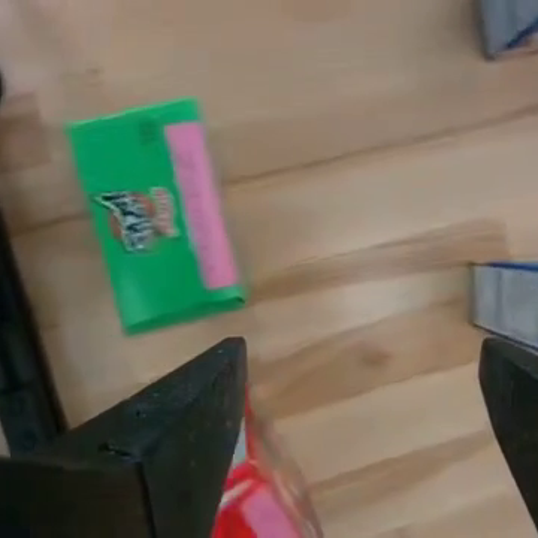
alignment move for the green box at pixel <157, 212>? [cm] No need to be exact. Tell me briefly. -> 6 centimetres left and 2 centimetres up, roughly.
How far off is the green box at pixel <157, 212> from whoever took this picture? [cm] No need to be exact. Tell me briefly. -> It's roughly 15 centimetres from the lens.
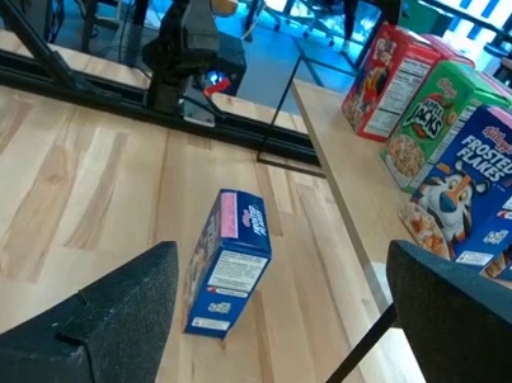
alignment move for the blue box at pixel <229, 261>? [cm] No need to be exact. Tell me briefly. -> 3 centimetres left and 11 centimetres down, roughly.
How far off is the blue box at pixel <229, 261> from whoever took this picture? [cm] No need to be exact. Tell me briefly. -> It's roughly 32 centimetres from the lens.
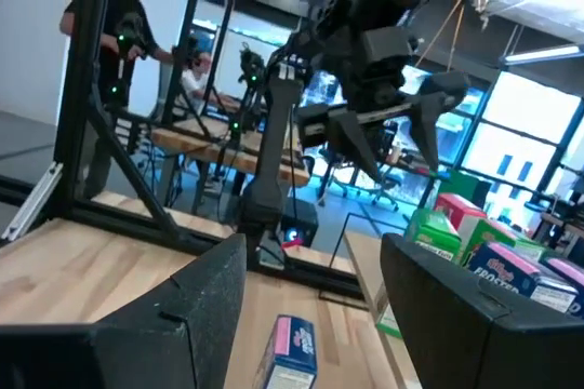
alignment move for the blue box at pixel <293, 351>? [cm] No need to be exact. Tell me briefly. -> 1 centimetre left and 20 centimetres down, roughly.
How far off is the blue box from whoever took this picture? [cm] No need to be exact. Tell me briefly. -> It's roughly 33 centimetres from the lens.
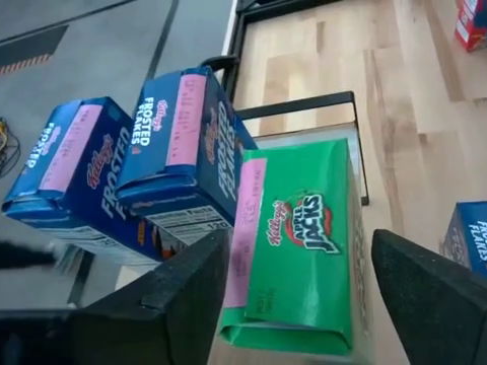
How far off is the green cereal box at pixel <301, 203> from whoever took this picture? [cm] No need to be exact. Tell me briefly. -> It's roughly 11 centimetres from the lens.
